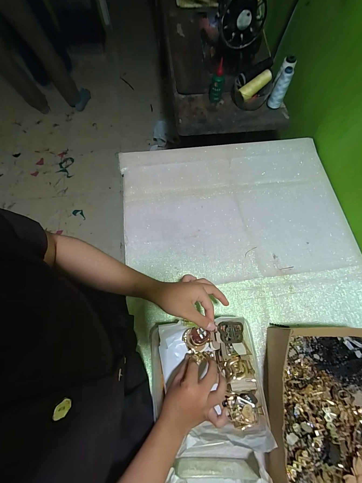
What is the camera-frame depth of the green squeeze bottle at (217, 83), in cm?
66.8
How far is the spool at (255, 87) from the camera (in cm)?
65.7
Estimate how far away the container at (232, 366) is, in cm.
39.5
